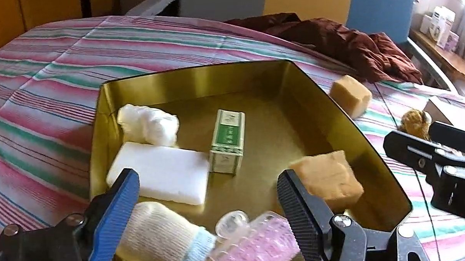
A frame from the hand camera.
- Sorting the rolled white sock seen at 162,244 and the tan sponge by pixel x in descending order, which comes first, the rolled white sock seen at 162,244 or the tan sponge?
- The tan sponge
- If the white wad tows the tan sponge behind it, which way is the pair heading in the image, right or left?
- Left
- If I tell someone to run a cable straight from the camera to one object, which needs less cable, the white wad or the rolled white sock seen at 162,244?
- The rolled white sock
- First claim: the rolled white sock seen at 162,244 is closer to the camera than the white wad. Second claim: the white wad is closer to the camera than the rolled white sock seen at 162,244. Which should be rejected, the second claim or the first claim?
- The second claim
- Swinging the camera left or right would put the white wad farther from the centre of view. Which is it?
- Right
